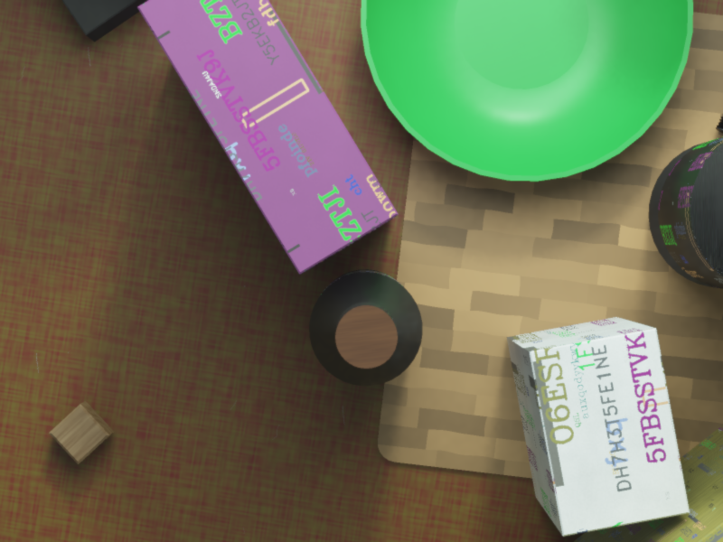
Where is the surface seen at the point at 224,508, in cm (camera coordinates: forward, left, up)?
(122.7, 8.2, -14.2)

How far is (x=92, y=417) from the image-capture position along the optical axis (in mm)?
1202

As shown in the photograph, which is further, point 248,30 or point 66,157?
point 66,157

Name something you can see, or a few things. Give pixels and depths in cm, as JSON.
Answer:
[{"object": "cube", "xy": [81, 432], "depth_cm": 120.1}]

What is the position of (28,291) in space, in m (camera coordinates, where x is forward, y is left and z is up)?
(1.226, 0.198, -0.012)

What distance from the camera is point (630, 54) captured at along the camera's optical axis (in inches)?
47.57

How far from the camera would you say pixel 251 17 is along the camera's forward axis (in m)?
1.011

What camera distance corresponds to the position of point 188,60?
1.011 meters

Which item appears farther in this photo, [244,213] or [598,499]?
[244,213]

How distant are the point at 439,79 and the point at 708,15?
0.164 metres

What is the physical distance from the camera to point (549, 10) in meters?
1.217

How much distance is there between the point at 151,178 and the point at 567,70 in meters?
0.255

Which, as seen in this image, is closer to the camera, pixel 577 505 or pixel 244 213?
pixel 577 505

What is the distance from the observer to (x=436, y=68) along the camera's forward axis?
1213mm

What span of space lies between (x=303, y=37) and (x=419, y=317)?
226mm

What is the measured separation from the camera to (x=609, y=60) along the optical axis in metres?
1.214

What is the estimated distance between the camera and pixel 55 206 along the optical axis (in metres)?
1.225

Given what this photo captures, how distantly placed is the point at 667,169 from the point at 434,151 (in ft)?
0.459
